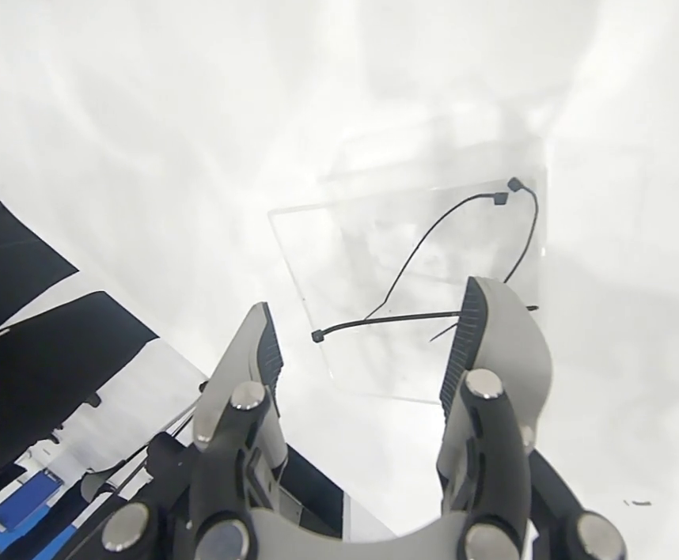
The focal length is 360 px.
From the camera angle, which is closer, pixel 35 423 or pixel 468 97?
pixel 468 97

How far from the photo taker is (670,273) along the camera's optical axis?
0.119m

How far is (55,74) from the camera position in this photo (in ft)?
0.678

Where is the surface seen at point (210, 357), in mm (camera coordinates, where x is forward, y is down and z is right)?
(283, 63, -102)

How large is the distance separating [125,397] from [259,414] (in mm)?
2469

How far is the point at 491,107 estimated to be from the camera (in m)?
0.122

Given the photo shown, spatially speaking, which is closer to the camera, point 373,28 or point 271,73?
point 373,28

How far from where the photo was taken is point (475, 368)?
0.278ft

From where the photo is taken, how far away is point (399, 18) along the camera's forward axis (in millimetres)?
123

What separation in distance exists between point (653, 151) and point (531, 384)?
0.087m

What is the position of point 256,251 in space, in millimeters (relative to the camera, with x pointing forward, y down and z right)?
(206, -15, -46)

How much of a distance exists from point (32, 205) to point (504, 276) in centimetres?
32.7

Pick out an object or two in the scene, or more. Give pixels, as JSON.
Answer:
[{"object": "clear sheet", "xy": [315, 245]}]

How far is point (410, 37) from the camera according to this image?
0.407 ft

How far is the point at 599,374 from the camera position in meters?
0.147

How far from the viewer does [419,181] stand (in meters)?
0.145

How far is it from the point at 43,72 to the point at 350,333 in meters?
0.220
